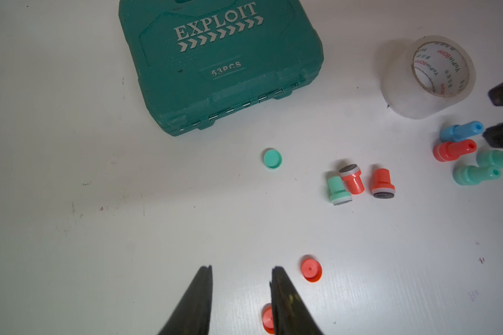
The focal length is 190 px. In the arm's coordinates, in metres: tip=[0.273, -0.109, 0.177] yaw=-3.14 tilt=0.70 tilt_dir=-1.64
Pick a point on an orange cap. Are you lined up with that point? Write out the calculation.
Orange cap: at (310, 268)
Going straight down, the gripper lands at: (235, 239)
Gap right in the image ~ 0.099 m
Gap up in the image ~ -0.035 m
Image right, in the arm's axes = (cos(yaw), sin(yaw)) = (cos(-3.14), sin(-3.14)) = (-1.000, -0.002)
Image up, in the arm's axes = (-sin(yaw), cos(yaw)) = (0.002, -1.000)
Move = gap right * image right + gap up * image up = 0.099 * (-1.000, -0.002) + (-0.035) * (0.002, -1.000) = (-0.099, 0.035) m
Target = tip + move = (0.273, -0.109) + (-0.099, 0.035) = (0.174, -0.074) m
Length of the move = sqrt((-0.099)**2 + 0.035**2) = 0.105 m
Lined up (within 0.02 m)? 0.105 >= 0.02, so no
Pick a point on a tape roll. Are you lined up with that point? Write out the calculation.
Tape roll: at (429, 79)
Going straight down, the gripper lands at: (235, 239)
Gap right in the image ~ 0.312 m
Gap up in the image ~ 0.228 m
Image right, in the arm's axes = (cos(yaw), sin(yaw)) = (cos(-3.14), sin(-3.14)) = (-1.000, -0.002)
Image up, in the arm's axes = (-sin(yaw), cos(yaw)) = (0.002, -1.000)
Move = gap right * image right + gap up * image up = 0.312 * (-1.000, -0.002) + 0.228 * (0.002, -1.000) = (-0.312, -0.229) m
Target = tip + move = (0.273, -0.109) + (-0.312, -0.229) = (-0.039, -0.338) m
Length of the move = sqrt((-0.312)**2 + (-0.229)**2) = 0.387 m
Lined up (within 0.02 m)? 0.387 >= 0.02, so no
